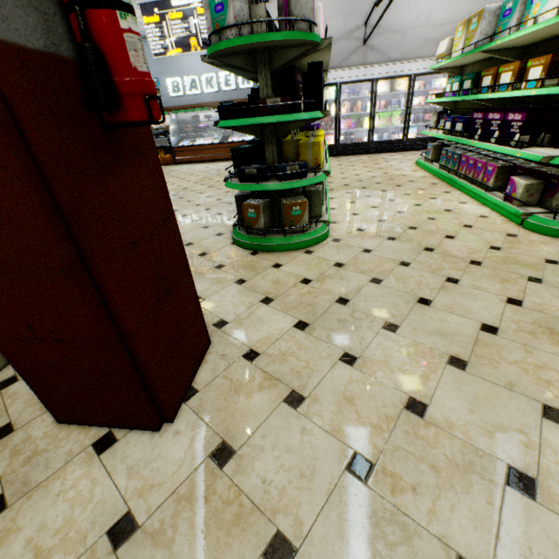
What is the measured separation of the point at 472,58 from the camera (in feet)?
15.7

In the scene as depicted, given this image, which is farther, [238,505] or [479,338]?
[479,338]

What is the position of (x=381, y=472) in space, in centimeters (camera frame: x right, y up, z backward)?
(43, -83, -119)

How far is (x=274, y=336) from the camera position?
6.50 feet

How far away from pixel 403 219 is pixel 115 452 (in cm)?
379

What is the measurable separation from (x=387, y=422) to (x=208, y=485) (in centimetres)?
88

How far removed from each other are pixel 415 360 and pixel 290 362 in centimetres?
76

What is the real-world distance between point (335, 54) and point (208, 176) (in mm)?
5444

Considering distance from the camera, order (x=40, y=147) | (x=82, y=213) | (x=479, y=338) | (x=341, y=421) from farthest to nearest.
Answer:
(x=479, y=338)
(x=341, y=421)
(x=82, y=213)
(x=40, y=147)

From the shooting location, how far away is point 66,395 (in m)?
1.37

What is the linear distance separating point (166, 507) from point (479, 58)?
7.10 metres

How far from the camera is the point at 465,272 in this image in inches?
98.1

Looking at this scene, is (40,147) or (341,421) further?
(341,421)

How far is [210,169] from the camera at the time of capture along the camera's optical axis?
362 inches

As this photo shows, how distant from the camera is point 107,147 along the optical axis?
3.41 ft

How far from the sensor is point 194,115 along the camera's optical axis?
10344 millimetres

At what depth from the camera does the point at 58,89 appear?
0.85 m

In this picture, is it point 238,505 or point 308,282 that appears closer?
point 238,505

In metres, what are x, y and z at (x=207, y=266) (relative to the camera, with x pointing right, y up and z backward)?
(-0.78, 0.14, -3.02)

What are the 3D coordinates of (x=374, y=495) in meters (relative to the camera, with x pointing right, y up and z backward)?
(0.38, -0.87, -1.12)

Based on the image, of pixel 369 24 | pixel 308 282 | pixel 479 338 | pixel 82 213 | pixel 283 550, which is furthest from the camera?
pixel 369 24

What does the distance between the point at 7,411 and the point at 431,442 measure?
90.8 inches

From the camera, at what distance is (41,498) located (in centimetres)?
122
